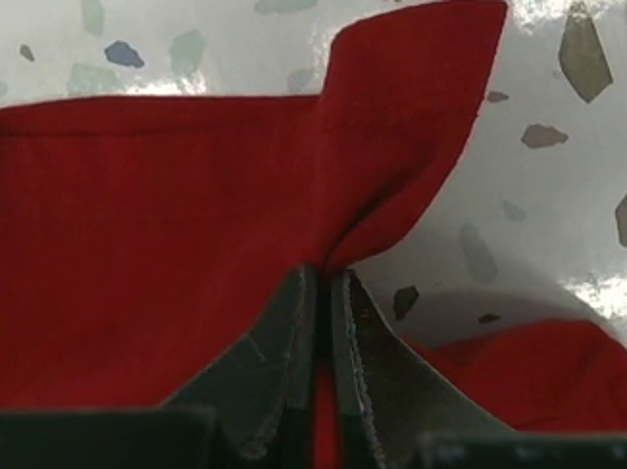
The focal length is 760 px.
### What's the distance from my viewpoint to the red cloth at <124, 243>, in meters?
0.219

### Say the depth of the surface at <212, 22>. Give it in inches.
7.9

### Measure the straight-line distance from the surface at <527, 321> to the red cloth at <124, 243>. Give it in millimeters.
116

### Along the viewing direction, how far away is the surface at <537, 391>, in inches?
8.2

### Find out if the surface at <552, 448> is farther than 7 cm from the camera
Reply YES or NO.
NO

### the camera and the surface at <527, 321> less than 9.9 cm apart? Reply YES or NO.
NO

